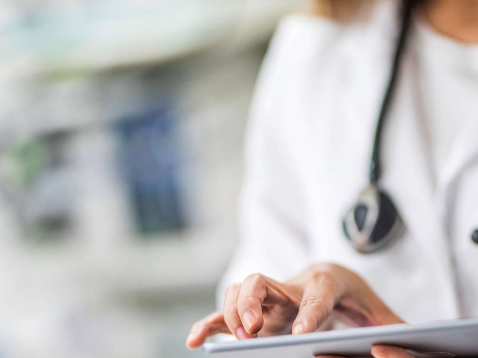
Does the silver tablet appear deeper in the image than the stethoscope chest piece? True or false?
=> False
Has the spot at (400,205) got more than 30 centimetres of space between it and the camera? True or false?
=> True
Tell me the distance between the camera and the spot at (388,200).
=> 71.0 centimetres
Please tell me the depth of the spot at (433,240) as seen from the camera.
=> 69.8 centimetres
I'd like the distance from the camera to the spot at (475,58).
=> 73.9 centimetres
